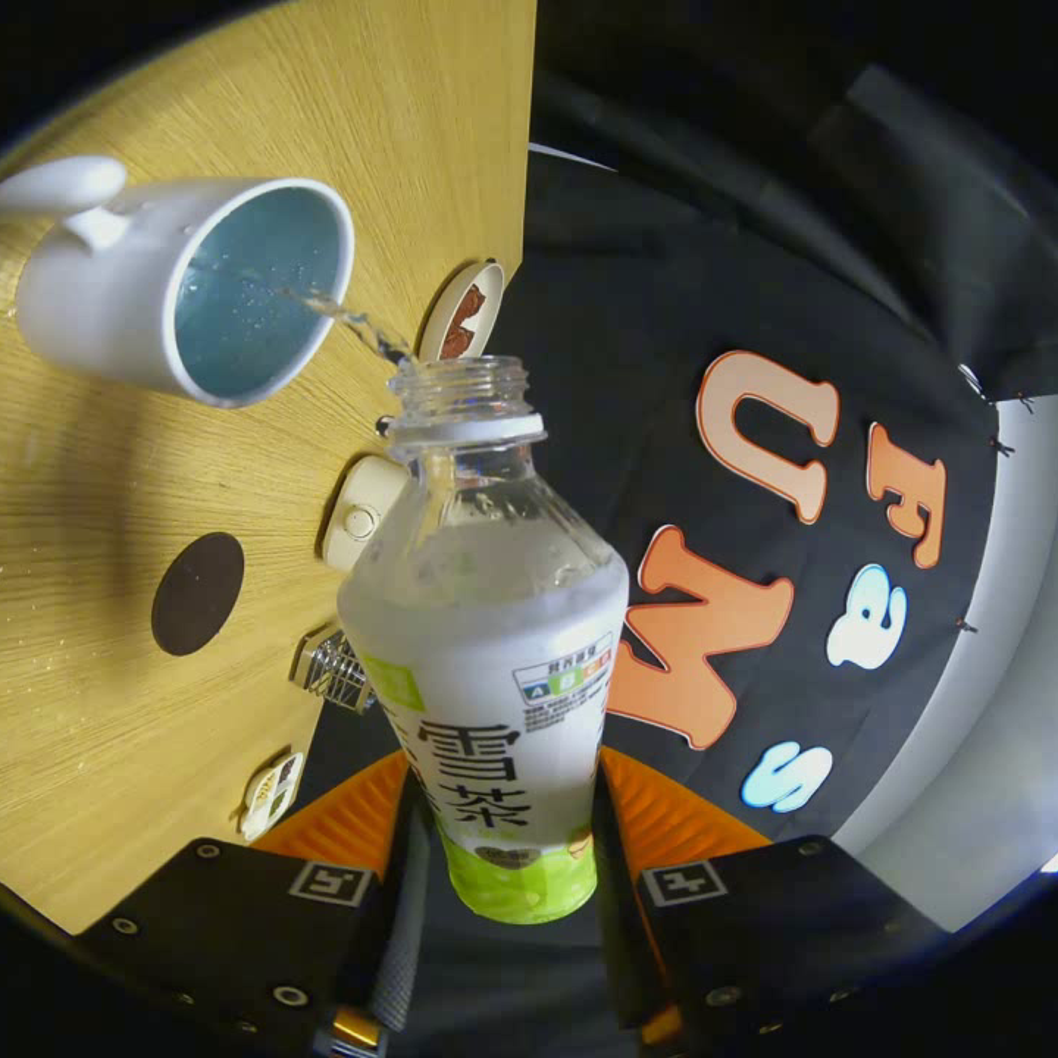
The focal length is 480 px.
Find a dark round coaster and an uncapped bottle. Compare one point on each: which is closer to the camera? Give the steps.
Dark round coaster: at (199, 592), depth ≈ 31.5 cm
Uncapped bottle: at (490, 647), depth ≈ 7.7 cm
Compare the depths: 7.7 < 31.5
Closer to the camera: uncapped bottle
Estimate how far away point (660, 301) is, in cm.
74.2
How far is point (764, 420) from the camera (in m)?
0.753
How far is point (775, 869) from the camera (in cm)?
6.1
